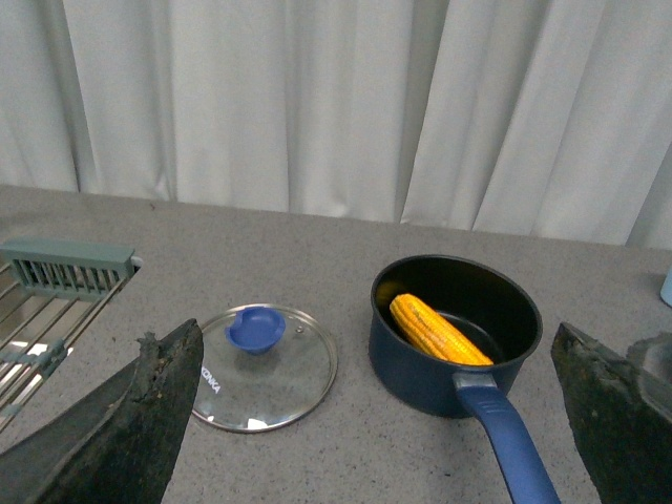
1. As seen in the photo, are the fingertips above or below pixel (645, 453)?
In the photo, the fingertips are above pixel (645, 453).
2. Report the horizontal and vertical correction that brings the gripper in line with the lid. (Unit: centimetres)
10.3 cm left and 25.5 cm down, then it's aligned.
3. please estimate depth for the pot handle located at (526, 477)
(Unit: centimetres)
I'd estimate 25.6 cm.
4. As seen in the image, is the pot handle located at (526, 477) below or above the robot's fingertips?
In the image, the pot handle located at (526, 477) is below the robot's fingertips.
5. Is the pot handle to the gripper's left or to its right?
right
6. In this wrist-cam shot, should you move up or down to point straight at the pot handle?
Down in the wrist-cam view.
